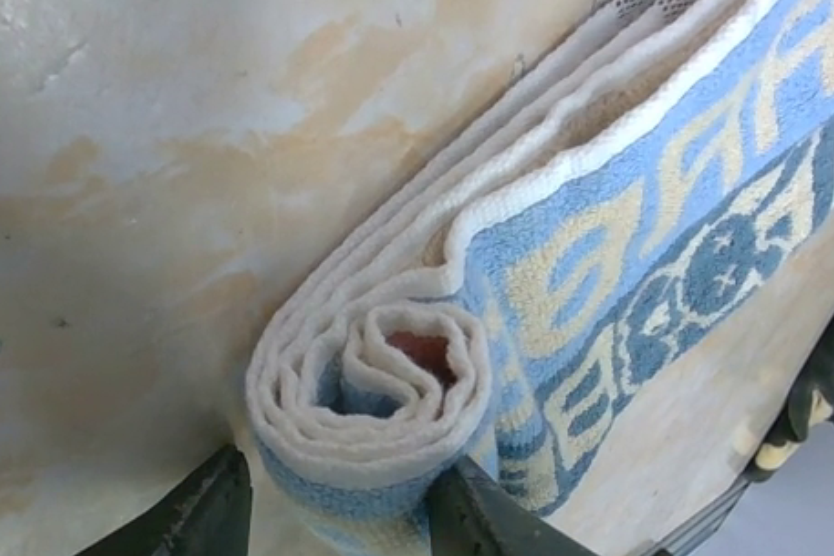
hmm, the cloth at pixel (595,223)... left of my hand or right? right
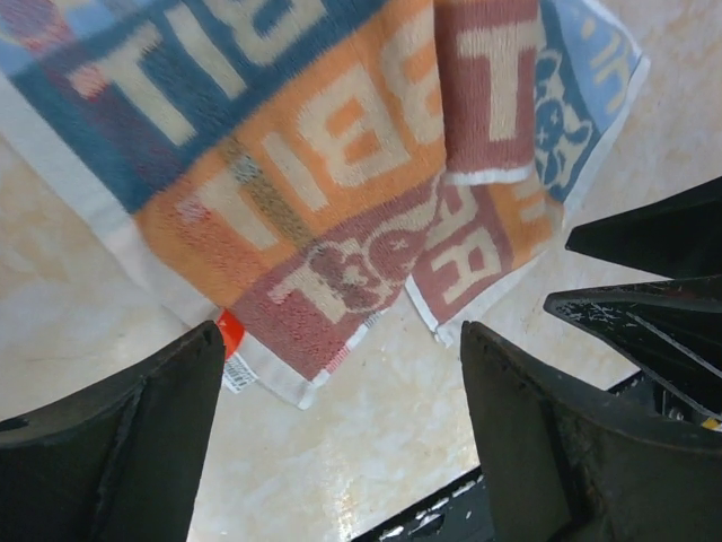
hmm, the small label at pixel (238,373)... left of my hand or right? left
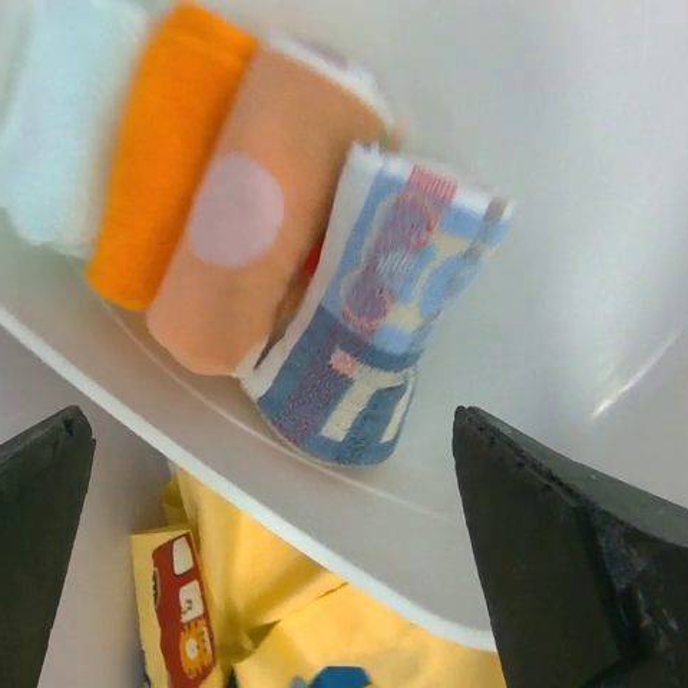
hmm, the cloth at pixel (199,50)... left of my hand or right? left
